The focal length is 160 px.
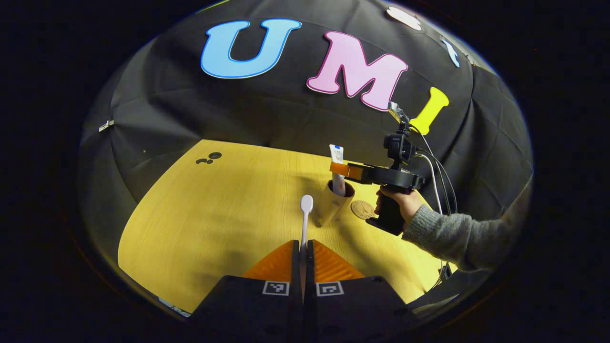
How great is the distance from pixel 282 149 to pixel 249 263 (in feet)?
1.721

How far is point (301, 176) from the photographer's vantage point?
52.8 centimetres

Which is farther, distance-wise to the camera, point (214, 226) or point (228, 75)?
point (228, 75)

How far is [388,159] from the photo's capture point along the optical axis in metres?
0.686

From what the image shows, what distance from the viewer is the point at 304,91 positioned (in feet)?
1.457

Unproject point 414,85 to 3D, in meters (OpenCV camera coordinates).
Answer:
(0.454, -0.423, 0.396)

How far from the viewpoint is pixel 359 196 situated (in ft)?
1.646

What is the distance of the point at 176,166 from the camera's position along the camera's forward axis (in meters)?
0.397

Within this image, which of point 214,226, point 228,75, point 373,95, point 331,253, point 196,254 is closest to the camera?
point 331,253

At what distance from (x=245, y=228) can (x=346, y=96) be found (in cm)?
55.4

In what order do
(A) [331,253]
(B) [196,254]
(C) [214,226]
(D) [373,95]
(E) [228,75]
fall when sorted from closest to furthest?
(A) [331,253] < (B) [196,254] < (C) [214,226] < (E) [228,75] < (D) [373,95]

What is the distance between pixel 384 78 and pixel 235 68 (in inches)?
20.56

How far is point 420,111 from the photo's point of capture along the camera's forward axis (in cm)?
47.9

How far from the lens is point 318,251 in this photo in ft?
0.375

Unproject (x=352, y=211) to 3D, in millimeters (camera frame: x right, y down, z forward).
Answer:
(141, 122, 427)

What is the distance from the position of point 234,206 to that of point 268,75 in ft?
1.521

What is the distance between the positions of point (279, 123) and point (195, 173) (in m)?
0.365

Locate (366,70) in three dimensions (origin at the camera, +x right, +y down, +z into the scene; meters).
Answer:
(0.215, -0.415, 0.377)

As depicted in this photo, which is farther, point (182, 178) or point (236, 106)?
point (236, 106)

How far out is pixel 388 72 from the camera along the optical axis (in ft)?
1.220

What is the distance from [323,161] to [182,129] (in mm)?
644

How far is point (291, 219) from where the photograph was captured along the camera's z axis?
361 mm

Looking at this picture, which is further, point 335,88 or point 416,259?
point 335,88
